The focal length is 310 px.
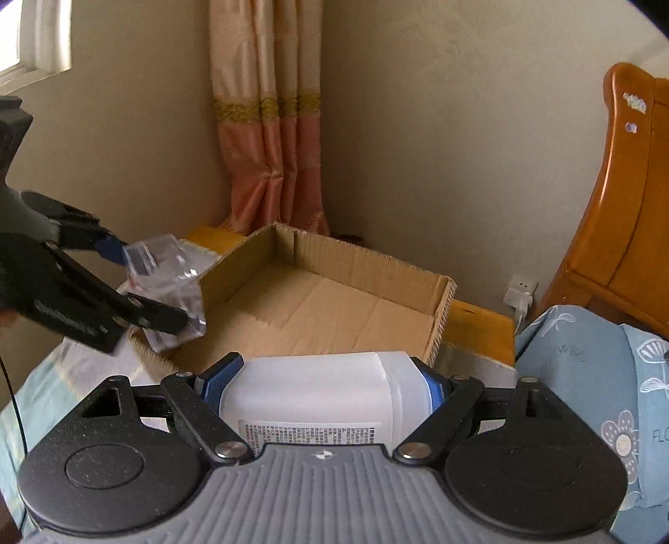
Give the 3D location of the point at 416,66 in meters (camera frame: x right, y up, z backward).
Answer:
(0.241, 0.571, -0.635)

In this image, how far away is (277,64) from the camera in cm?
53.3

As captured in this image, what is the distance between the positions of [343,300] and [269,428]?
0.308 meters

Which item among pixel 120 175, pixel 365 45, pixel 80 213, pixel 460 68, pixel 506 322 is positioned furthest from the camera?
pixel 365 45

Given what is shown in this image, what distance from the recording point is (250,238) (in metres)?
0.383

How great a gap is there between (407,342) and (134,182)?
619mm

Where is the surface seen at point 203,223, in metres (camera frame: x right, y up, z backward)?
(-0.324, 0.171, -0.790)

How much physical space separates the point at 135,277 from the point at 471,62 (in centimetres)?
82.7

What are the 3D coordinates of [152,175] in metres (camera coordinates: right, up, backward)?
(-0.382, 0.248, -0.591)

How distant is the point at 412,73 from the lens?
65.3 centimetres

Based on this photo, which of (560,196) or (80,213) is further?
(560,196)

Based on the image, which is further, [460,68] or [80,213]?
[460,68]

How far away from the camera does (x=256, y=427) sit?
9.3cm

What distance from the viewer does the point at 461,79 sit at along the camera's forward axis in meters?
0.598

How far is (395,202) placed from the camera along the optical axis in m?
0.904

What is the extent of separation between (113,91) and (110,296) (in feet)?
1.846

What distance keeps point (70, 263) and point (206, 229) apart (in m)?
0.426

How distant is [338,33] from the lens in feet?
2.165

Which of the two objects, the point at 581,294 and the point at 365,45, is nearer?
the point at 581,294

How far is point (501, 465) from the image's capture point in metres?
0.046

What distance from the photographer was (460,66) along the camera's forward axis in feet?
1.897

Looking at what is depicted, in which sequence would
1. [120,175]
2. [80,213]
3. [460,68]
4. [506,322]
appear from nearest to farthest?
[80,213]
[506,322]
[120,175]
[460,68]

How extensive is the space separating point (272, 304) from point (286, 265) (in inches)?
3.06
